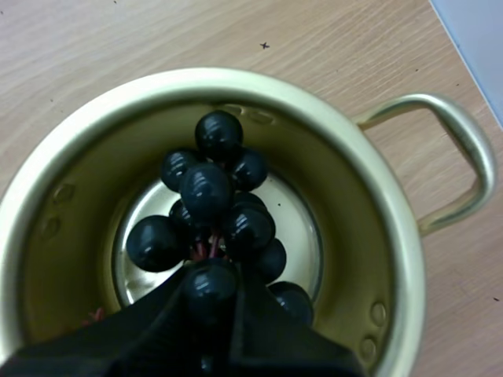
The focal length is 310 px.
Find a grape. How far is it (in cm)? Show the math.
Pixel: (215, 212)
Edges: (206, 164), (206, 221)
Size in pixels = 221 - 164 = 57 px
Physical size ≈ 2.0 cm
Distance from the camera = focal length * physical size / size in pixels = 310 * 2.0 / 57 = 10.9 cm
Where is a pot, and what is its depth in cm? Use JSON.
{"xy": [47, 258], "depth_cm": 12.7}
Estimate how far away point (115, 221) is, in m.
0.17
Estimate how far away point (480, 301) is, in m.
0.18
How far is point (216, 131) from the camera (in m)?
0.12
